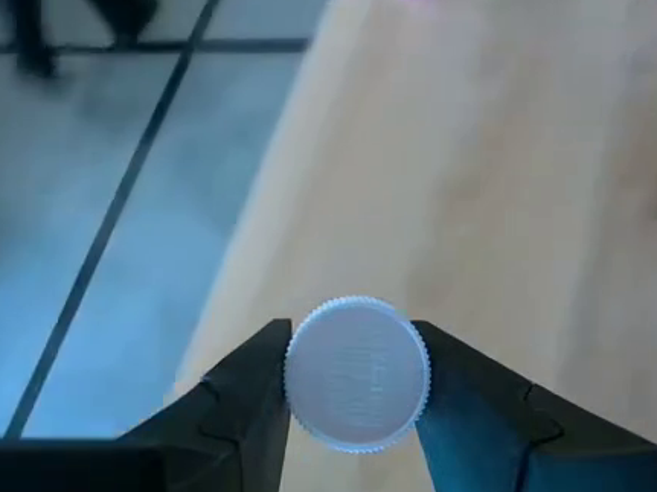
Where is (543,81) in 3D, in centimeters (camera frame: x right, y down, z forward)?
(11.5, -8.8, 26.9)

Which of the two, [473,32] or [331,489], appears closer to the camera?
[331,489]

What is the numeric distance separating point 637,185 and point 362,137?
0.14 meters

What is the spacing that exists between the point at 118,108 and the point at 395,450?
2.10 meters

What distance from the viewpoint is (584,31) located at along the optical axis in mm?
271

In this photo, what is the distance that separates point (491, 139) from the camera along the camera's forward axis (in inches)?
10.51

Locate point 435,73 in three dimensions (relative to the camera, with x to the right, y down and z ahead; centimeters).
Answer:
(6.3, -10.2, 29.7)

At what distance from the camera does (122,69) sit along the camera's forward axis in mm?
2094

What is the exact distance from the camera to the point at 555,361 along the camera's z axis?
21.5cm

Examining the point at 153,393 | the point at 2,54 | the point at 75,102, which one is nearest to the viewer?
the point at 153,393

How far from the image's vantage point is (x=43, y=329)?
5.549ft

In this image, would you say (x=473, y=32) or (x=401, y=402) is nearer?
(x=401, y=402)

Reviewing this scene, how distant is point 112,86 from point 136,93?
169 mm

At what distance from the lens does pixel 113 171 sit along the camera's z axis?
187.1cm

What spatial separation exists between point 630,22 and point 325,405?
280mm

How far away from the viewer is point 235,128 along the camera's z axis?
1724 millimetres

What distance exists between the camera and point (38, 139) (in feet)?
7.01

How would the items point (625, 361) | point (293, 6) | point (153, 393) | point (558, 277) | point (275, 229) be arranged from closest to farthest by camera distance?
point (625, 361) < point (558, 277) < point (275, 229) < point (153, 393) < point (293, 6)

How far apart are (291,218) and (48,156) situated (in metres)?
2.16

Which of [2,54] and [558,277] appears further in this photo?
[2,54]

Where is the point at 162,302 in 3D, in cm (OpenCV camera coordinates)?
(-53.1, 18.0, 155.5)

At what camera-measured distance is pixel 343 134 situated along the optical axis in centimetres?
30.5

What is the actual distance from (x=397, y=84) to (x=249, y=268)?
143 millimetres
